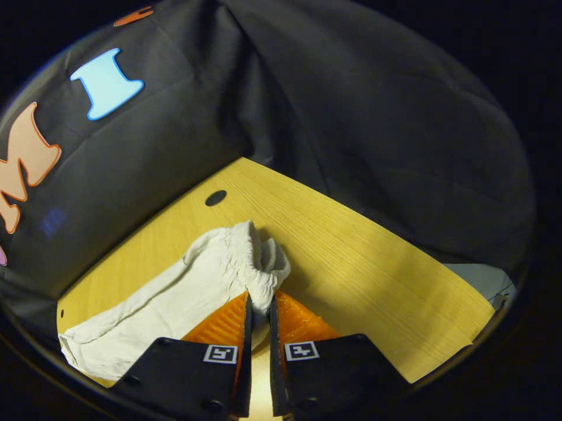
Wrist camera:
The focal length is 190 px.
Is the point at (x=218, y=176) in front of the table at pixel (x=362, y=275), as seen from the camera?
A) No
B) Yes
A) No
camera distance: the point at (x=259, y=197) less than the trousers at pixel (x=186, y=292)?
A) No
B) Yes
A) No
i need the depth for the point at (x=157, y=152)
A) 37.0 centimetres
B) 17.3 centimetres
A) 37.0 centimetres
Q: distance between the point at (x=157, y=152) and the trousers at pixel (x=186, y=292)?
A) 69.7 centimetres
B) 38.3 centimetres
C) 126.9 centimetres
B) 38.3 centimetres
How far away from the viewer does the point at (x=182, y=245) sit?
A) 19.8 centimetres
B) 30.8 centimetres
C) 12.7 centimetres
B) 30.8 centimetres
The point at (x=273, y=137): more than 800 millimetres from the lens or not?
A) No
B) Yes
A) No
